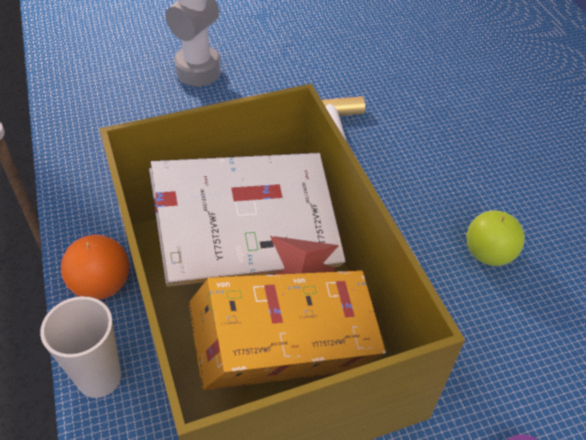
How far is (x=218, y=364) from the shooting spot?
1.919 ft

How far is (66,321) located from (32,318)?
1182 millimetres

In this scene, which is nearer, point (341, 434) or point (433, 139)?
point (341, 434)

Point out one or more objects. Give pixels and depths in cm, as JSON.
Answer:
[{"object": "box", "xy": [282, 327], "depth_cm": 61.7}]

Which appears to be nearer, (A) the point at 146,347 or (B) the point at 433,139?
(A) the point at 146,347

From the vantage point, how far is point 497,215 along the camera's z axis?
0.815m

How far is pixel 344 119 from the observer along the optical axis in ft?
3.348

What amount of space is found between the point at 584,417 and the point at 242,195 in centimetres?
44.7

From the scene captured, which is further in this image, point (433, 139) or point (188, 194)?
point (433, 139)

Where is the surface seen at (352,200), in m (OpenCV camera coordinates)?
(0.069, -0.023, 0.748)

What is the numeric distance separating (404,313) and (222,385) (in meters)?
0.203

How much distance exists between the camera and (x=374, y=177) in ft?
3.089

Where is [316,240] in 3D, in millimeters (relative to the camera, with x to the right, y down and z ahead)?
(26, 23, 730)

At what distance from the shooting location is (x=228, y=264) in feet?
2.257

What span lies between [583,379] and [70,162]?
734 millimetres

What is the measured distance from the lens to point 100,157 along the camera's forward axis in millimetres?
955

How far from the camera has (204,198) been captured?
0.708 m

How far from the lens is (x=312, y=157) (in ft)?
2.524
